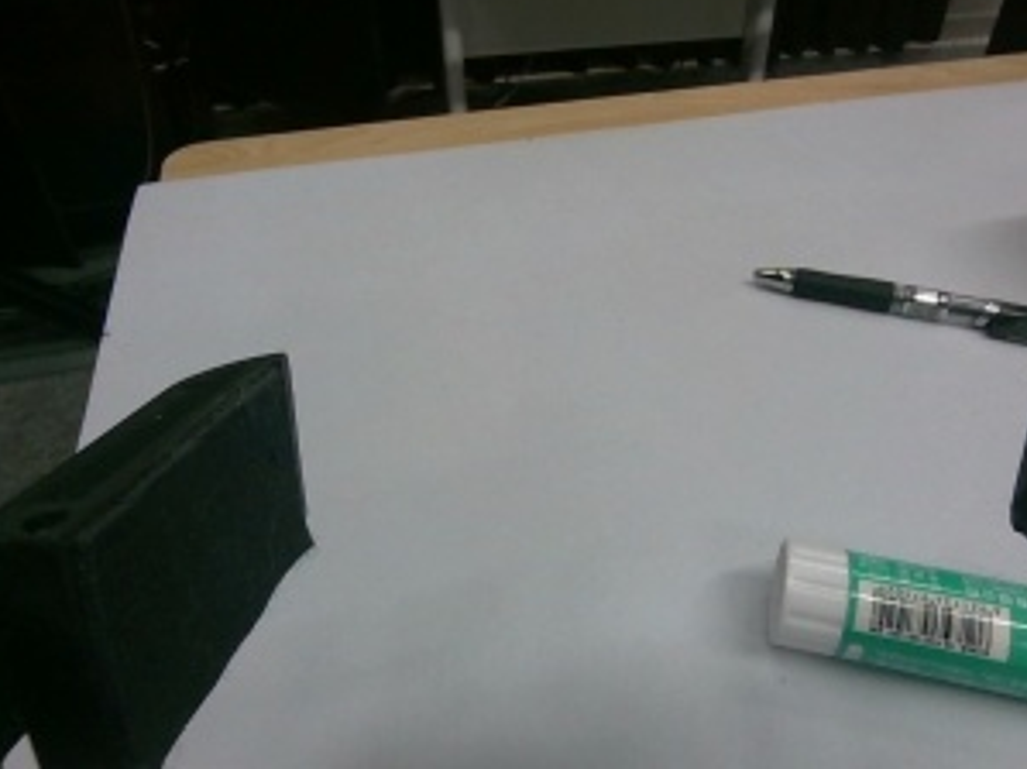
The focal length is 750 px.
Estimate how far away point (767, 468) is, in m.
0.230
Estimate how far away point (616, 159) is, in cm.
39.8
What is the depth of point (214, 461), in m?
0.072
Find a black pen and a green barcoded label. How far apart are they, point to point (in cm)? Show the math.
Black pen: at (946, 307), depth ≈ 28.8 cm
Green barcoded label: at (963, 619), depth ≈ 16.5 cm
Gap across the image ≈ 9.6 cm
Depth gap = 28.8 - 16.5 = 12.3 cm
Straight-line distance = √(gap across the image² + depth gap²) = √(9.6² + 12.3²) = 15.6 cm
